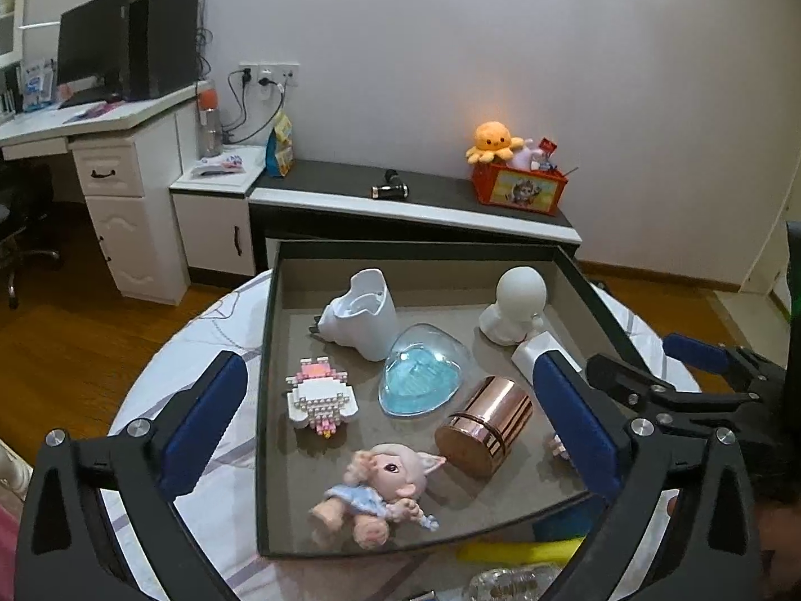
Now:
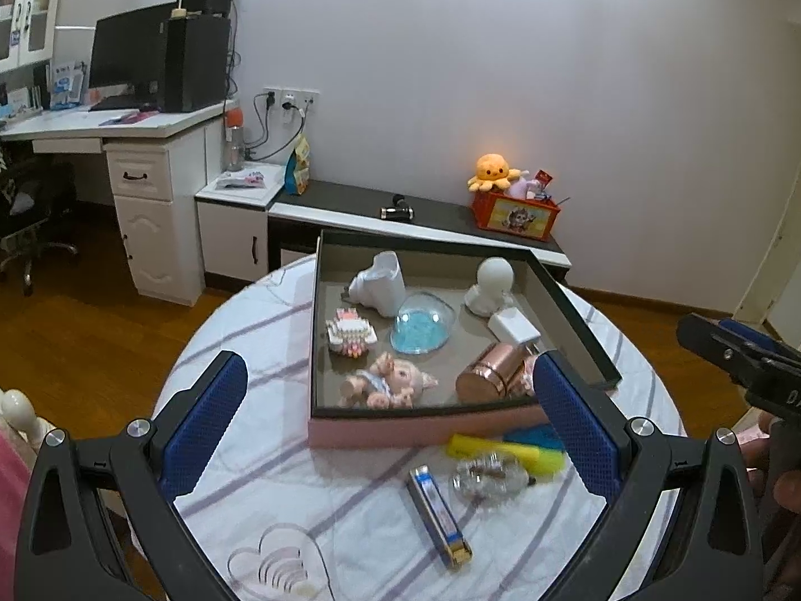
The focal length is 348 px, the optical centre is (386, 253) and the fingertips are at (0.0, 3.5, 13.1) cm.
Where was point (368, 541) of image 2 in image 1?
out of view
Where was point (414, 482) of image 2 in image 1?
out of view
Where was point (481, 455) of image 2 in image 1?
[506, 566]
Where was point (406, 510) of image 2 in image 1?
out of view
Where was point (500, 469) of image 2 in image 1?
[530, 579]
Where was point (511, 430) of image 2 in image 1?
[543, 523]
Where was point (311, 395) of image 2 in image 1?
[257, 521]
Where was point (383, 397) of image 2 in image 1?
[374, 522]
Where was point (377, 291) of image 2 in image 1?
[356, 332]
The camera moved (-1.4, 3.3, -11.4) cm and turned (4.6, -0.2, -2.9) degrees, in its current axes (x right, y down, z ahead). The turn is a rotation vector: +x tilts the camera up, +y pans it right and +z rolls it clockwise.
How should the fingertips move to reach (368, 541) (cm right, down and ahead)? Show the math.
Same point in image 1: out of view, so can't triangulate
Depth by eye: about 16.9 cm
Right of the camera: about -1.2 cm
Down from the camera: about 18.8 cm
From the fingertips = (right, down, depth) - fingertips = (-1.2, 18.8, 16.9) - (0.0, 3.5, 13.1) = (-1.2, 15.3, 3.8) cm
Between the fingers? no
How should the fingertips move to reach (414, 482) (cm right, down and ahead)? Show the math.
Same point in image 1: out of view, so can't triangulate
Depth by eye: about 20.2 cm
Right of the camera: about 1.9 cm
Down from the camera: about 15.8 cm
From the fingertips = (right, down, depth) - fingertips = (1.9, 15.8, 20.2) - (0.0, 3.5, 13.1) = (1.9, 12.3, 7.1) cm
Between the fingers? no
